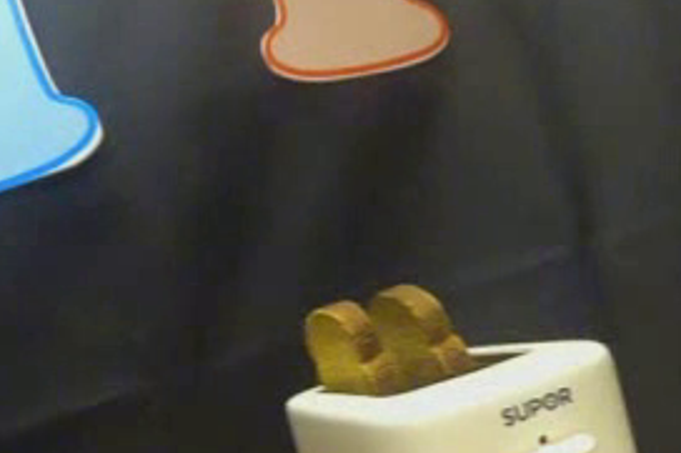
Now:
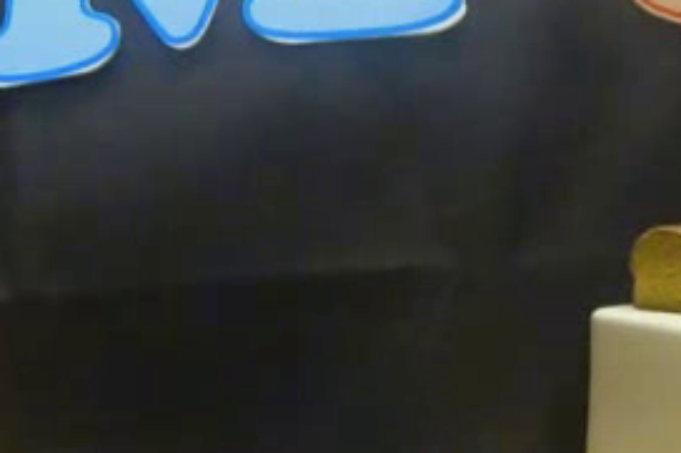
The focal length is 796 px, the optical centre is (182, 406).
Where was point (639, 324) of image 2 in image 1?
[319, 410]
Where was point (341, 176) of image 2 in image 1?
[19, 325]
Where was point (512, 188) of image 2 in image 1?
[185, 297]
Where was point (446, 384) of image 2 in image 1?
out of view
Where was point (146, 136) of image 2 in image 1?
out of view
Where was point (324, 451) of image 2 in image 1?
out of view
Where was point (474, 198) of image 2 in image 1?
[150, 316]
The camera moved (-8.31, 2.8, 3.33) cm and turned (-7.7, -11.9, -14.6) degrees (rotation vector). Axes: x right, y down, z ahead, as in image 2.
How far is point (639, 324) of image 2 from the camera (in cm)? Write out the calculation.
In image 1: (319, 410)
Lens distortion: too large to triangulate
Estimated depth ≈ 39.1 cm
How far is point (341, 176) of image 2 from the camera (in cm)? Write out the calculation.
In image 1: (19, 325)
Lens distortion: too large to triangulate
Estimated depth ≈ 52.5 cm
